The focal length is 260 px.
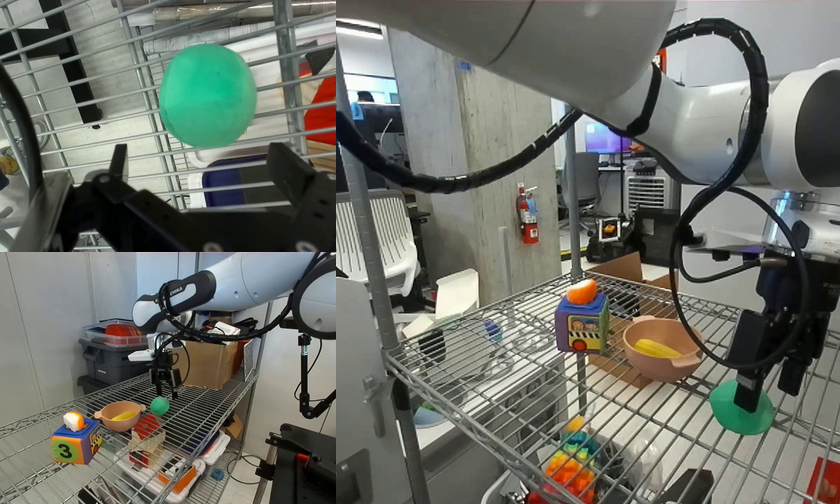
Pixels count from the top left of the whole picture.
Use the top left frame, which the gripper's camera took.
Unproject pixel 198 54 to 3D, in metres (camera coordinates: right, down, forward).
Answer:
(0.019, -0.045, 0.163)

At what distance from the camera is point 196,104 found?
158 mm

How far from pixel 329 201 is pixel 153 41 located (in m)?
0.745

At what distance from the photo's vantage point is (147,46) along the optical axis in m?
0.792

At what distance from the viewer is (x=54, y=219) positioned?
0.089m

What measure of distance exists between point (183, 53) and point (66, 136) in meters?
1.031

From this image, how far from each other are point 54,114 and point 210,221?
1.098m

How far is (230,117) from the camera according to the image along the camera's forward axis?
0.159 meters

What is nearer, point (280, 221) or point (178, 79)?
point (280, 221)

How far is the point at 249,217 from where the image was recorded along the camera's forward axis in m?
0.096

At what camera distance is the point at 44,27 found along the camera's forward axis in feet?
3.112

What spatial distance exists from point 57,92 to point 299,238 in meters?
1.083

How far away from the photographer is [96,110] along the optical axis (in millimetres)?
947

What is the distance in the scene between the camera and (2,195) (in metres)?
1.274

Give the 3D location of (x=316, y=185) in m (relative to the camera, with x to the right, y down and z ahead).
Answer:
(0.062, 0.025, 0.112)

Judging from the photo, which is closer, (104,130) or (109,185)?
(109,185)

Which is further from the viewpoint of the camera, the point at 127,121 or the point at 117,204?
the point at 127,121
